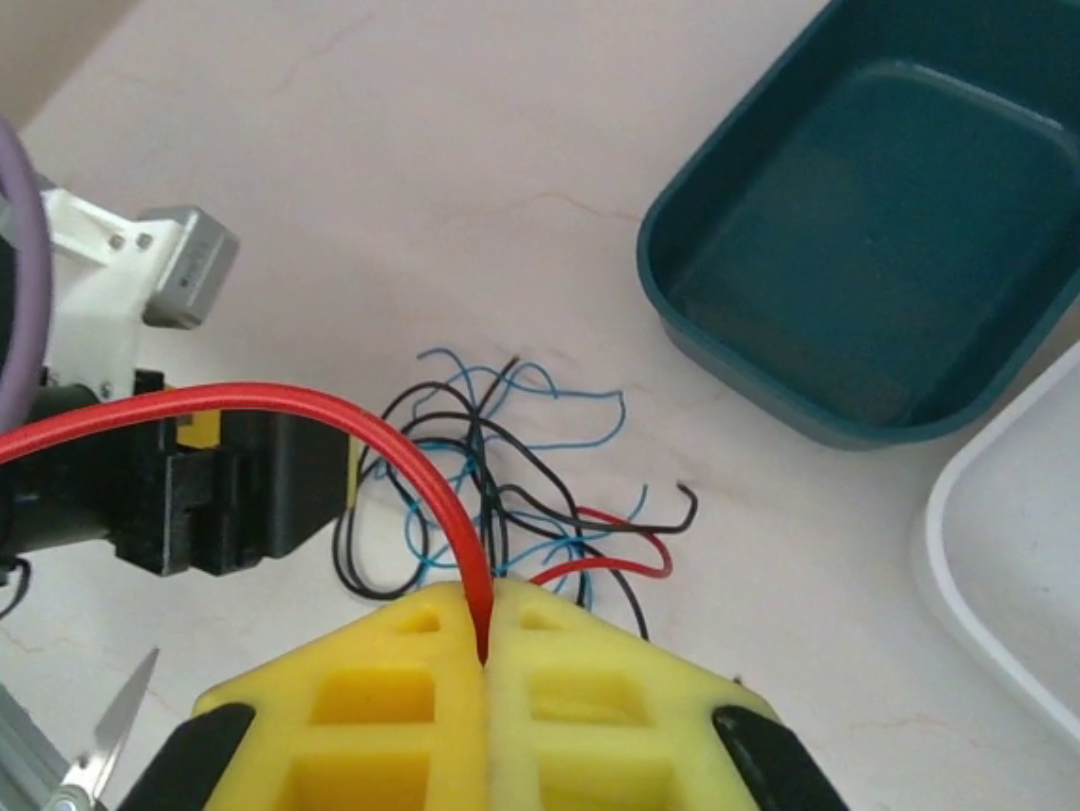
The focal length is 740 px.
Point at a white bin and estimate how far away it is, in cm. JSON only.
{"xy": [1014, 547], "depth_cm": 32.2}
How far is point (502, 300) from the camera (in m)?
0.428
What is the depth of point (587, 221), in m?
0.434
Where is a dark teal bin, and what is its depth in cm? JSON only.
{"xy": [873, 264], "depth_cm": 38.3}
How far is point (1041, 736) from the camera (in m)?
0.299
